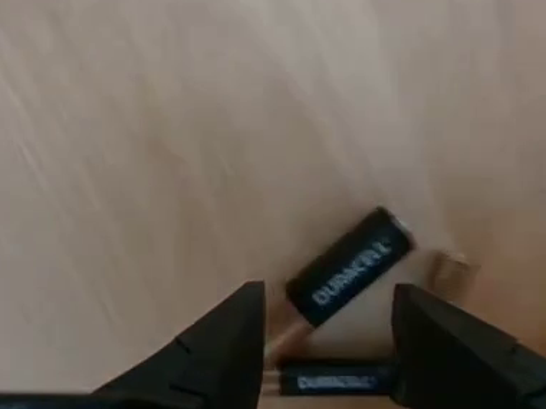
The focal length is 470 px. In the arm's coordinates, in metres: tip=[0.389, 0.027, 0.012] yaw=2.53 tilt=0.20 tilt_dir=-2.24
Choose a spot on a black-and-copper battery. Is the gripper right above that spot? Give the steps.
Black-and-copper battery: at (374, 246)
Spot straight below the gripper: (330, 290)
Error right in the image ~ 0.010 m
Error up in the image ~ 0.010 m
Image right, in the arm's axes = (cos(yaw), sin(yaw)) = (cos(2.53), sin(2.53)) = (-0.819, 0.574)
Image up, in the arm's axes = (-sin(yaw), cos(yaw)) = (-0.574, -0.819)
Move = error right * image right + error up * image up = 0.010 * (-0.819, 0.574) + 0.010 * (-0.574, -0.819) = (-0.014, -0.002) m
Goal = tip + move = (0.389, 0.027) + (-0.014, -0.002) = (0.375, 0.025) m
Length of the move = sqrt((-0.014)**2 + (-0.002)**2) = 0.014 m
Lined up (within 0.02 m)? 0.014 < 0.02, so yes
